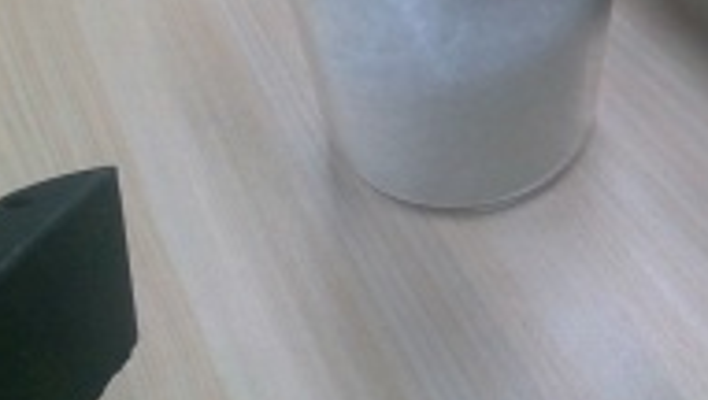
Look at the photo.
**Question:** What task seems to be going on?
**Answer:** Possibly reaching for a container

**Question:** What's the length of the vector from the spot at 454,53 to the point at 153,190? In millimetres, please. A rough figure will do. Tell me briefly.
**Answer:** Straight line: 77 millimetres.

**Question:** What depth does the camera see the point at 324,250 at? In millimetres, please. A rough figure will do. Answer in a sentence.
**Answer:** The camera is 161 millimetres from the point at 324,250.

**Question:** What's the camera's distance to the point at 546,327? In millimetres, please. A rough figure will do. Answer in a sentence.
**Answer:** I'd estimate 147 millimetres.

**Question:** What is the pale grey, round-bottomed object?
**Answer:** It looks like a cylindrical cup or container, only partly in view.

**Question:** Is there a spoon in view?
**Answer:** No, no spoon is visible.

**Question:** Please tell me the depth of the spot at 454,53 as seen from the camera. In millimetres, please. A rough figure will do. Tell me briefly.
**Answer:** Estimated at 126 millimetres.

